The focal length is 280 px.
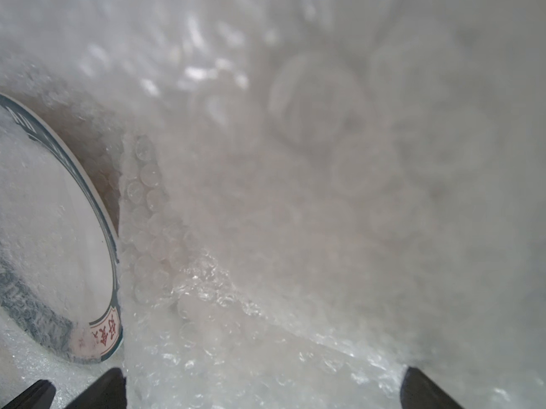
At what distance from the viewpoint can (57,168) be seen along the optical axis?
171mm

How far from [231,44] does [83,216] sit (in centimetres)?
14.0

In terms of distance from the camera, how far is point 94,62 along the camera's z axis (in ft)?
0.452

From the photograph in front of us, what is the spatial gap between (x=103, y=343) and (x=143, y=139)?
166 mm

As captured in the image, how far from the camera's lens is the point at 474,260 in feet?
0.339

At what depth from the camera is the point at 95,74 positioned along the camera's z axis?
139mm

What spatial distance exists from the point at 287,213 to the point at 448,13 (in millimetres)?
81

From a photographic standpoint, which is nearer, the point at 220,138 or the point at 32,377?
the point at 220,138

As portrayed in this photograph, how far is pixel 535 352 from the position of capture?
0.344 feet

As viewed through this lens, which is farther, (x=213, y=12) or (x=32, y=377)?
(x=32, y=377)

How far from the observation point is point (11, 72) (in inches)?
6.40

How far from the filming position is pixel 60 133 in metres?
0.161

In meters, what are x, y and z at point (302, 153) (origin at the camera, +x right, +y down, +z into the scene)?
(0.011, -0.019, 0.112)

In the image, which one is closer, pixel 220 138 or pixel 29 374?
pixel 220 138

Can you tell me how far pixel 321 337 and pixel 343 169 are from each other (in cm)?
7.9

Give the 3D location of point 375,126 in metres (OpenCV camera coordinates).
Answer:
(0.036, -0.025, 0.101)

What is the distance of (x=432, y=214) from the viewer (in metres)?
0.104

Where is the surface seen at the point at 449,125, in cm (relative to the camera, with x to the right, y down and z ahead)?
(5.7, -2.4, 9.4)

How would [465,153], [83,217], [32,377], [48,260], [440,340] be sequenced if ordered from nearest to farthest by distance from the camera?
1. [465,153]
2. [440,340]
3. [83,217]
4. [48,260]
5. [32,377]

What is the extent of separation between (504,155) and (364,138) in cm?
4.2

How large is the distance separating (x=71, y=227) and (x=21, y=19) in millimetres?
113

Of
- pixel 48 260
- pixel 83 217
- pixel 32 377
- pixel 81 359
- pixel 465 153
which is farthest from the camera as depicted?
pixel 32 377

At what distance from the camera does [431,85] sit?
0.304ft
